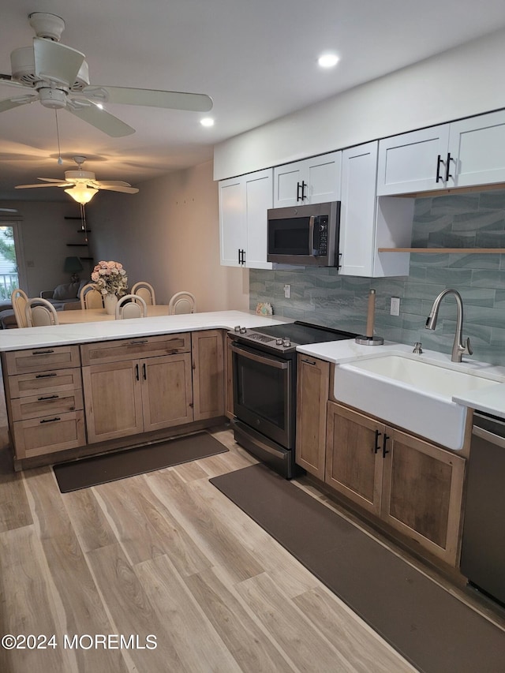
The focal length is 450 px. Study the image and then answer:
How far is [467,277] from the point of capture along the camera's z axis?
246 cm

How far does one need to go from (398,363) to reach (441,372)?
282mm

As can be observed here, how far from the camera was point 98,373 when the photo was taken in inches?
128

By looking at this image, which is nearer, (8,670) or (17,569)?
(8,670)

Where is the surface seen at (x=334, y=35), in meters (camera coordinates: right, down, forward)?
(0.37, -1.35, 2.04)

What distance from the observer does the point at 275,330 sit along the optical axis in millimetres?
3469

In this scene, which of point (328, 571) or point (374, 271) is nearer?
point (328, 571)

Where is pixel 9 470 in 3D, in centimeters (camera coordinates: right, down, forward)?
(-169, 93, 316)

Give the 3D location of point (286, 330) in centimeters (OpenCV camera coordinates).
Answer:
(26, -5, 346)

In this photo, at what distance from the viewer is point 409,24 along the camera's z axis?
1.92 metres

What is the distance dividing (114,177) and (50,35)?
14.9ft

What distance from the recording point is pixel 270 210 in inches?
134

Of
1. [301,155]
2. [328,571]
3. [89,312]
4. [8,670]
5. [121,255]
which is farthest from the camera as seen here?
[121,255]

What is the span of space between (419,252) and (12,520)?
8.89ft

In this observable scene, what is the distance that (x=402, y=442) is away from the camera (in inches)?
85.7

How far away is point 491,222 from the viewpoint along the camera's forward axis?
7.62 feet

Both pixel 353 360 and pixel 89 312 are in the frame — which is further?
pixel 89 312

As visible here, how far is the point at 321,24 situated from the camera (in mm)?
1932

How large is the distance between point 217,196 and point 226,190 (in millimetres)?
924

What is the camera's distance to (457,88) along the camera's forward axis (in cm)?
213

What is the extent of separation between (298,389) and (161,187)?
4.45 meters

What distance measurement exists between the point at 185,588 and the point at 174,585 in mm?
60

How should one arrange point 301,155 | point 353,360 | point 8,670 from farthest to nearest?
point 301,155 → point 353,360 → point 8,670
